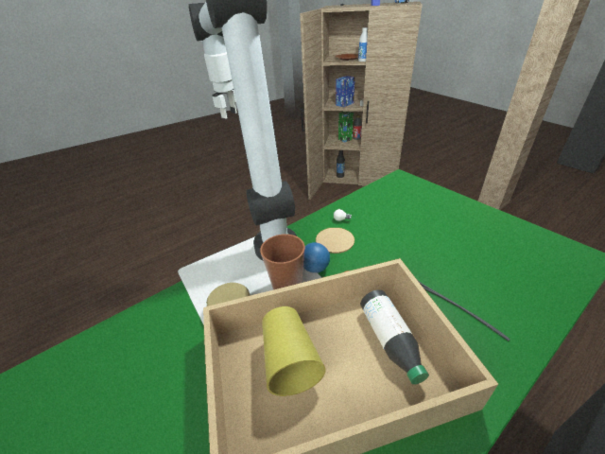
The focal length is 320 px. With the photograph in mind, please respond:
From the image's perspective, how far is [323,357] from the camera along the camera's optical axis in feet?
1.822

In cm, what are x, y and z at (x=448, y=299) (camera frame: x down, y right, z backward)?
(14.3, 28.9, -63.8)

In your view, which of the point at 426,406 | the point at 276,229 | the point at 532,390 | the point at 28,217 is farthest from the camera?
the point at 28,217

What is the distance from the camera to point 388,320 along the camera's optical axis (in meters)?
0.546

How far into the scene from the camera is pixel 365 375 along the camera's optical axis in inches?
20.74

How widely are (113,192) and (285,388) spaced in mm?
2436

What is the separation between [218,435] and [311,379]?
159 mm

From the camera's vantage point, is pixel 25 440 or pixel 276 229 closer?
pixel 25 440

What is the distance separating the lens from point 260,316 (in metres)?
0.605

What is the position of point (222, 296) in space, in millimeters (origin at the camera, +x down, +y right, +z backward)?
(136, -156, -633)

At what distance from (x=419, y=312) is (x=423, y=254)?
19.9 cm

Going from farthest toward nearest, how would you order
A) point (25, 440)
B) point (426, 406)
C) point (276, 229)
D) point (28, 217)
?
1. point (28, 217)
2. point (276, 229)
3. point (25, 440)
4. point (426, 406)

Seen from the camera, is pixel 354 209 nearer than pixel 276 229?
No

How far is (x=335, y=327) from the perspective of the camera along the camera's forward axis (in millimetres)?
601

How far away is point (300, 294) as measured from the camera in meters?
0.600

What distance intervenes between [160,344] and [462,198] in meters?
0.849

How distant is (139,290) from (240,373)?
51.30 inches

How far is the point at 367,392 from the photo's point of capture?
0.505m

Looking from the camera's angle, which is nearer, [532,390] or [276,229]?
[276,229]

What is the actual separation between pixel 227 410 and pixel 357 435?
0.679 ft

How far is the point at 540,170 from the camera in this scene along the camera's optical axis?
237.4 cm

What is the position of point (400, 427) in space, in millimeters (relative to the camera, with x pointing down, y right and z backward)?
(265, 129, -427)

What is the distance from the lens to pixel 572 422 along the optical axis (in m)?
0.903
